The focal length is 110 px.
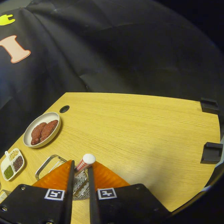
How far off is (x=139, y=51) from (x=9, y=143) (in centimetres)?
102.1

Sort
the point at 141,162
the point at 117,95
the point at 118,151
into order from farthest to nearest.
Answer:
the point at 117,95 → the point at 118,151 → the point at 141,162

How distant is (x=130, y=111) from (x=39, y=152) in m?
0.356

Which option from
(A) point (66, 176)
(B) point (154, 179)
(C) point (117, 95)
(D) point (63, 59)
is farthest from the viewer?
(D) point (63, 59)

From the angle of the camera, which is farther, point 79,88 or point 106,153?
point 79,88

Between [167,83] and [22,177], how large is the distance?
0.908 meters

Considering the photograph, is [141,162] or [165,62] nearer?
[141,162]

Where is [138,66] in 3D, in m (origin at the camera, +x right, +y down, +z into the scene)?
(0.190, -0.335, 0.645)

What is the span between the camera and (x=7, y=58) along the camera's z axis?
38.1 cm

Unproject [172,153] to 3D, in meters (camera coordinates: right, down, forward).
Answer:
(0.156, 0.108, 0.222)

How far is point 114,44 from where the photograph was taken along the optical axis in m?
0.582

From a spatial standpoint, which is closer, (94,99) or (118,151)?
(118,151)

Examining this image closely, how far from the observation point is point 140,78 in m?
0.709

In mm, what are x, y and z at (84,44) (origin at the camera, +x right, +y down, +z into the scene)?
(-155, -566, 640)

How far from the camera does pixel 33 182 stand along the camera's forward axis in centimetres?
19.9

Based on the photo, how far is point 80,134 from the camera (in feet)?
1.115

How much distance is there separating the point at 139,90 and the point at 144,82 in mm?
91

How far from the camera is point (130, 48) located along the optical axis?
57.2cm

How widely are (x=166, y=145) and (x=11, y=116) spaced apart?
75.6 centimetres

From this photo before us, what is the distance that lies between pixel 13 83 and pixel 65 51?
0.497 m

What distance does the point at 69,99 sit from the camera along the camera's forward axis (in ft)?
1.857

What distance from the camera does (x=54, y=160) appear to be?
0.872ft

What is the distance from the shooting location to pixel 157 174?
0.191 metres
